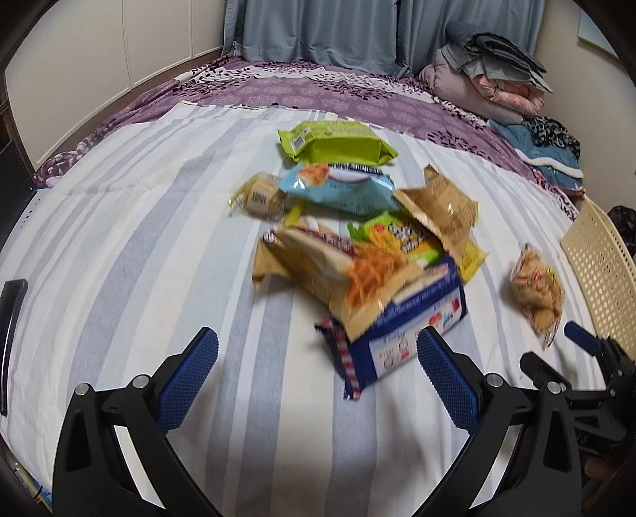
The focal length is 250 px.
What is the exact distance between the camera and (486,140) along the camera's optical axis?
0.707m

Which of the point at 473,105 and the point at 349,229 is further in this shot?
the point at 473,105

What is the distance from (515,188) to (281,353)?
540 millimetres

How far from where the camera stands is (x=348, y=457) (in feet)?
0.345

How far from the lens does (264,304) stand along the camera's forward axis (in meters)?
0.163

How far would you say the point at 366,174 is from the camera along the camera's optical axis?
20.2cm

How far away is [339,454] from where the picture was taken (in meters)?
0.106

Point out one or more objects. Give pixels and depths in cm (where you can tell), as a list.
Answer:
- light blue bag [342,191]: 20.5 cm
- blue box-like pack [406,338]: 13.5 cm
- lime-green bag [338,142]: 26.7 cm
- cookie bag [537,292]
- brown bag [441,207]: 18.1 cm

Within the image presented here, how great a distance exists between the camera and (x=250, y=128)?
1.187 ft

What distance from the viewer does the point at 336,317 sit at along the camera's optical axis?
0.129 m

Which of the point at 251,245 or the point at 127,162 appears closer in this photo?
the point at 251,245

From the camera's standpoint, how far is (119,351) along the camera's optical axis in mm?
122

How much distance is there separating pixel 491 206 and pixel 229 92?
0.799 metres

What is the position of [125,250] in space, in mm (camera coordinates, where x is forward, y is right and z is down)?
(172, -172, -9)

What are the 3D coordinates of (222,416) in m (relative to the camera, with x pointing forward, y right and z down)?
(0.113, -0.054, 0.090)

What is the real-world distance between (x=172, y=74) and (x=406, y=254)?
1118mm

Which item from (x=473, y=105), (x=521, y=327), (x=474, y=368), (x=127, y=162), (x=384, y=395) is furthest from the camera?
(x=473, y=105)

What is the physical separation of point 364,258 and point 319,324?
0.045 m
